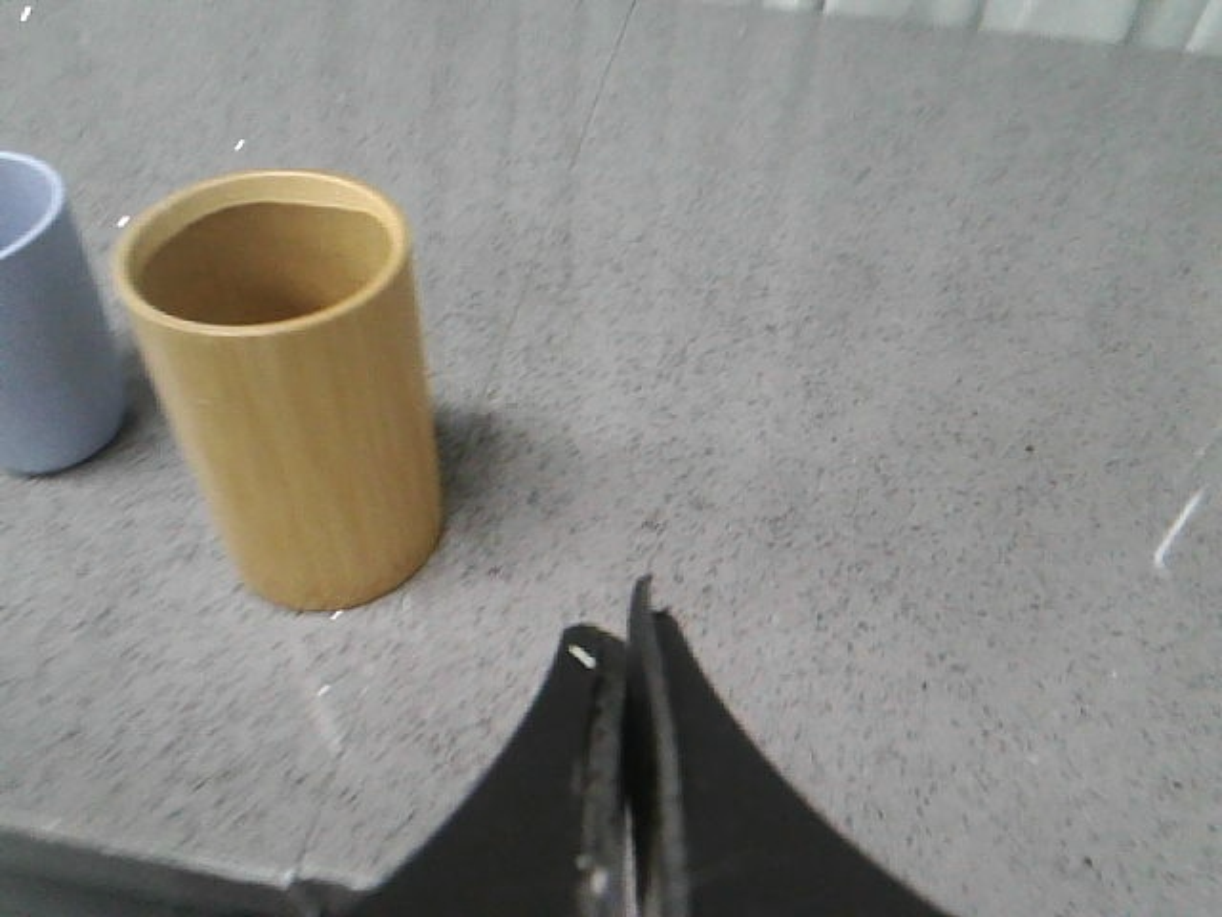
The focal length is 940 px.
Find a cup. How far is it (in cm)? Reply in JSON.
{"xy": [264, 281], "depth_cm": 32.1}
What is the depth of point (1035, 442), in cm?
40.5
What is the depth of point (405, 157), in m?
0.55
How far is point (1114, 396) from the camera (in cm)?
42.6
